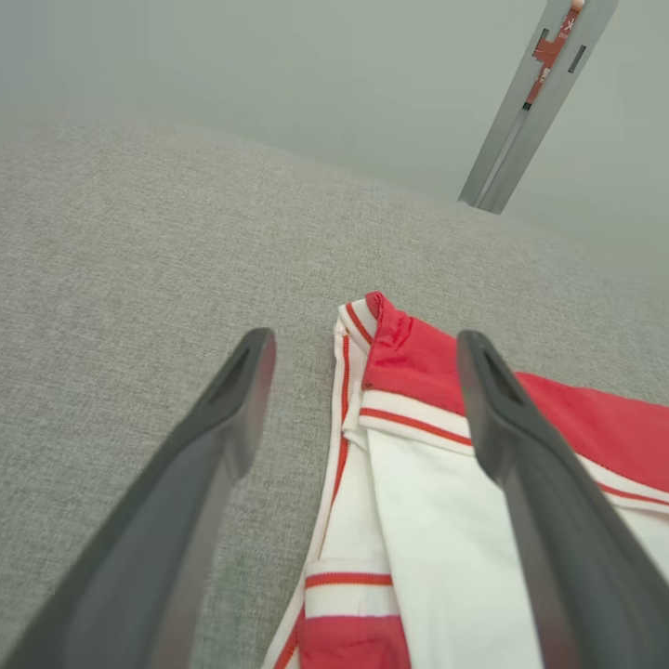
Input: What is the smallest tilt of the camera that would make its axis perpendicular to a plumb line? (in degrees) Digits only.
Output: 46
